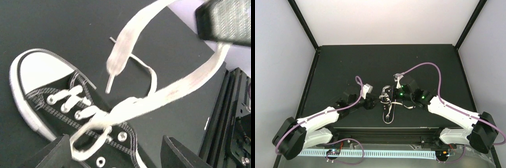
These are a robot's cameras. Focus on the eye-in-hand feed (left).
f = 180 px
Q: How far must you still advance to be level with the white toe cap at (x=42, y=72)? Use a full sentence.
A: The gripper's remaining advance to be level with the white toe cap at (x=42, y=72) is 11.5 centimeters.
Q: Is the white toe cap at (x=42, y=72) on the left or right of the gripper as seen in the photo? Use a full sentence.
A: To grasp the white toe cap at (x=42, y=72), the jaws have to slide left.
